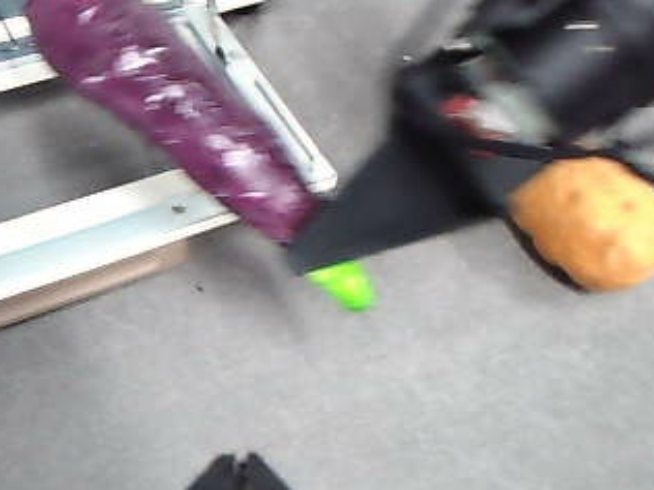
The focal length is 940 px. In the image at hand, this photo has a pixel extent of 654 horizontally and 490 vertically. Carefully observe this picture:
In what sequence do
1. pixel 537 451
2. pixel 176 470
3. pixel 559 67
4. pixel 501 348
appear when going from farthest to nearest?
pixel 501 348, pixel 537 451, pixel 176 470, pixel 559 67

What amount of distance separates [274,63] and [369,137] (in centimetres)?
8.2

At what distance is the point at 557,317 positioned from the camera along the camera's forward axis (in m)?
0.513

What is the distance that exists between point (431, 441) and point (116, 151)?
24.0 cm

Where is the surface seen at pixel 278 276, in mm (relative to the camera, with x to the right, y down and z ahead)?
(-26, 17, 500)

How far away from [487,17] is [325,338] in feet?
0.659

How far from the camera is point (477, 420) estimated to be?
467 mm

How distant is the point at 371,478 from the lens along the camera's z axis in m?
0.439

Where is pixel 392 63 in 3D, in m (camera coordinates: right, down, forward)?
(0.041, -0.116, 0.613)

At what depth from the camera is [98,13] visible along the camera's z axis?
386mm

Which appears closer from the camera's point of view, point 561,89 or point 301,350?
point 561,89

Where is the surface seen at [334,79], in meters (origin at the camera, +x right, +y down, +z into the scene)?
(0.004, -0.103, 0.597)

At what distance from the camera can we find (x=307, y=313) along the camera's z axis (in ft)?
1.602

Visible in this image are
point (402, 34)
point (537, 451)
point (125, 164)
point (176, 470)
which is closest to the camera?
point (176, 470)

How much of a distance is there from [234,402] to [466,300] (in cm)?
14.1

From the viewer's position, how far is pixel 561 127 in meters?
0.327

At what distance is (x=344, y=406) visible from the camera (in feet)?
1.508

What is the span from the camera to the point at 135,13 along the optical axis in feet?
1.291

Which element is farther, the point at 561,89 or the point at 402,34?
the point at 402,34

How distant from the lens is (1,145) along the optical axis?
524mm

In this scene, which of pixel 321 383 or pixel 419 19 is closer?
pixel 321 383

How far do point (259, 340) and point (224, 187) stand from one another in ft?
0.364

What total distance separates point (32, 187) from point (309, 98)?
7.02 inches
